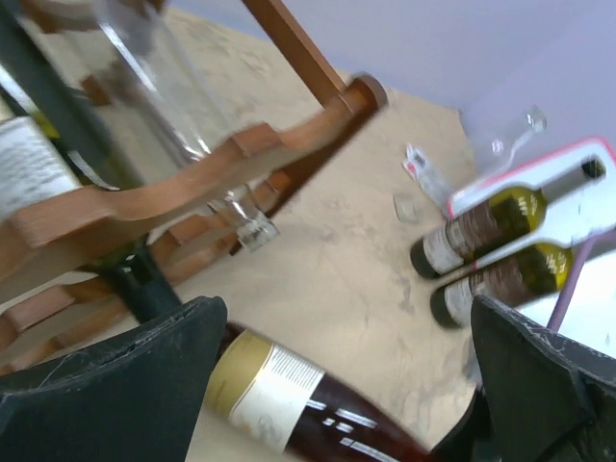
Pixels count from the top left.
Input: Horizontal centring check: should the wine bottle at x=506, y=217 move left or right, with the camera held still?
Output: left
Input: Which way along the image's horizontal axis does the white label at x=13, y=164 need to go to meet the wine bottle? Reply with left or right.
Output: right
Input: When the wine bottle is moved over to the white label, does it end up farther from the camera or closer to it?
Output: closer
